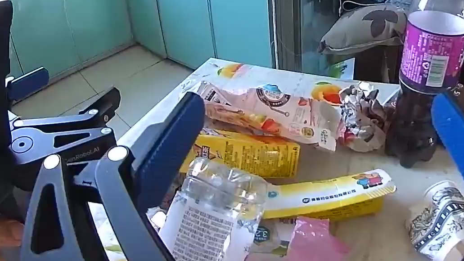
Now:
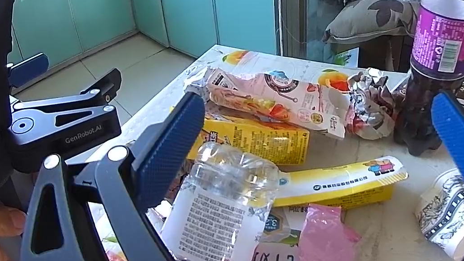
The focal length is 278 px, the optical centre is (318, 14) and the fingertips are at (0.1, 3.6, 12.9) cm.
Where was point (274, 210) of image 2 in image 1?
[264, 222]
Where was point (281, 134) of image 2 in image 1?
[271, 148]
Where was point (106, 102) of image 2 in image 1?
[104, 123]
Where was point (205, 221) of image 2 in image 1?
[196, 233]
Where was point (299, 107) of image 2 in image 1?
[291, 121]
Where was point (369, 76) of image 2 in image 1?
[360, 89]
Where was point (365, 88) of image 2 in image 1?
[355, 102]
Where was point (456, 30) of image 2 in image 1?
[443, 45]
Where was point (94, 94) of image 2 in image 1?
[93, 115]
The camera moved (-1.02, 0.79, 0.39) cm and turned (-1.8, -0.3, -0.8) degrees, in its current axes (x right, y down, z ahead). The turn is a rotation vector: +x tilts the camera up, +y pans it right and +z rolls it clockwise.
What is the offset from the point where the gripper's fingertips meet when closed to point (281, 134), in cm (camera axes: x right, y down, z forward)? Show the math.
Same point in image 1: (271, 148)
Lens distortion: too large to triangulate
Depth by eye ~ 24.0 cm
Right of the camera ~ -3.5 cm
Down from the camera ~ 11.2 cm
Offset = (right, down, depth) - fingertips = (-3.5, 11.2, 24.0) - (0.1, 3.6, 12.9) = (-3.6, 7.6, 11.1) cm
Between the fingers? no
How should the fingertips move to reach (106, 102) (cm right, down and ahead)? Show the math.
Same point in image 1: (104, 123)
Lens distortion: too large to triangulate
Depth by eye ~ 13.9 cm
Right of the camera ~ -14.3 cm
Down from the camera ~ 6.0 cm
Offset = (right, down, depth) - fingertips = (-14.3, 6.0, 13.9) - (0.1, 3.6, 12.9) = (-14.4, 2.4, 1.0) cm
Between the fingers? no
